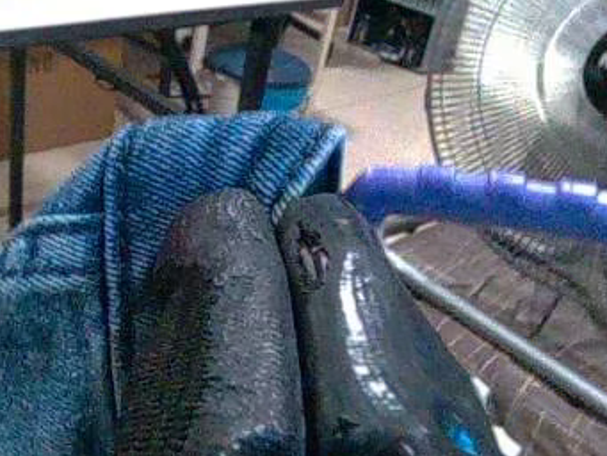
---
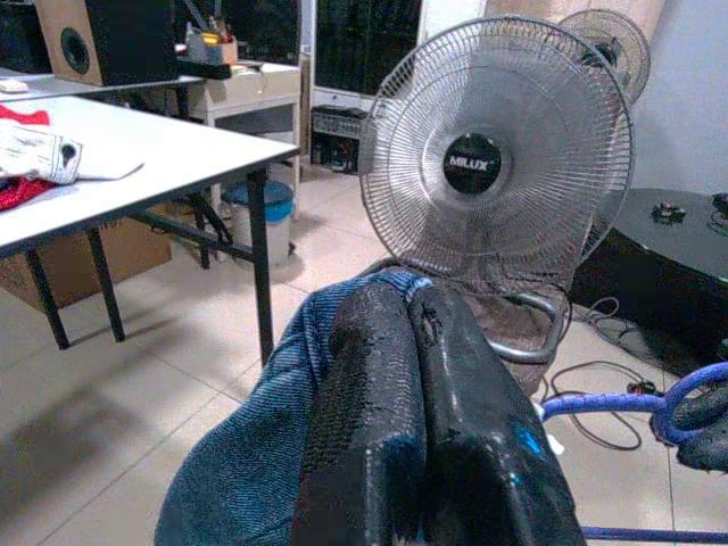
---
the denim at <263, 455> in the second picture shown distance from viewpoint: 99 mm
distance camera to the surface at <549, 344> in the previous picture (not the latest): 881 mm
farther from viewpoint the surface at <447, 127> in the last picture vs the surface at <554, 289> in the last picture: the surface at <554, 289> in the last picture
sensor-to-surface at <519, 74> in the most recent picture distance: 739 mm
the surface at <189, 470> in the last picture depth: 109 mm
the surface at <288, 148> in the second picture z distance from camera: 874 mm
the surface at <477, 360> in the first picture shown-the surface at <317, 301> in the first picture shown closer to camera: the surface at <317, 301> in the first picture shown
